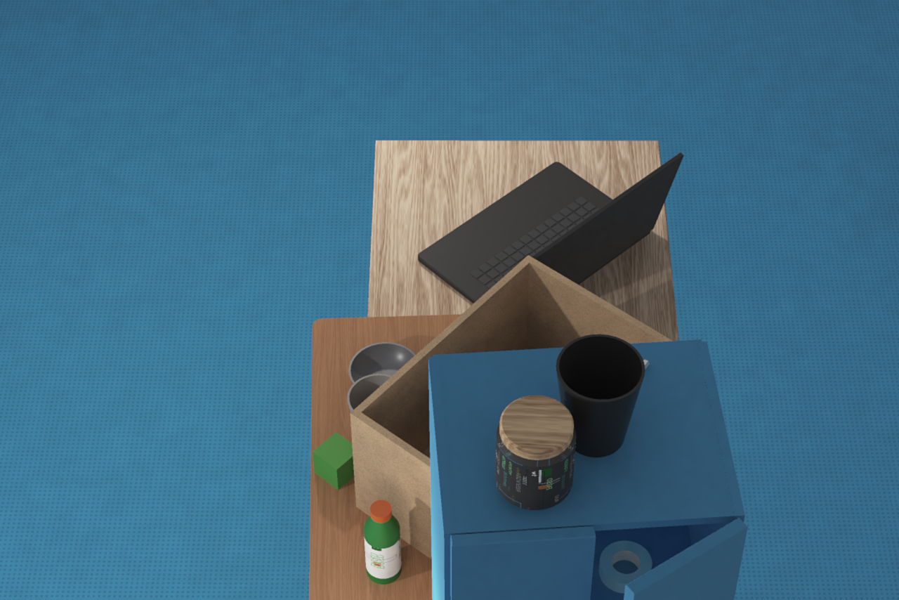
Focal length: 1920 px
the point at <279, 244> z distance from camera (metres):
4.45
nearer to lens (the cube located at <334, 461> / the cup located at <600, 379>):
cup
the laptop located at <545, 220> or the jar located at <535, 452> farther away:
laptop
proximity winner the point at <517, 433> vs the point at <88, 426>:
point at <517, 433>
the point at <588, 43> depth (from camera) (metres):
4.93
